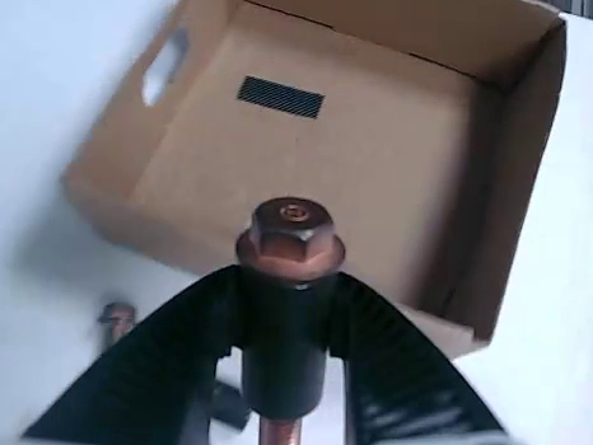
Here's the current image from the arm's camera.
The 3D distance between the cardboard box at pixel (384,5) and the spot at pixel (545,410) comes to 23.0cm.
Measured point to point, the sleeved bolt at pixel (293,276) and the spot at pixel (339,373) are 18.2cm apart.
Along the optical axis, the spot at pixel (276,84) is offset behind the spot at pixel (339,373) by 6.0cm.
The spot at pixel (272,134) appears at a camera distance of 32.8cm.
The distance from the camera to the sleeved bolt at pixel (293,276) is 11.0cm.
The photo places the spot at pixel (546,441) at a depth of 27.1cm.
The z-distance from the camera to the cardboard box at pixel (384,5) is 32.6cm.
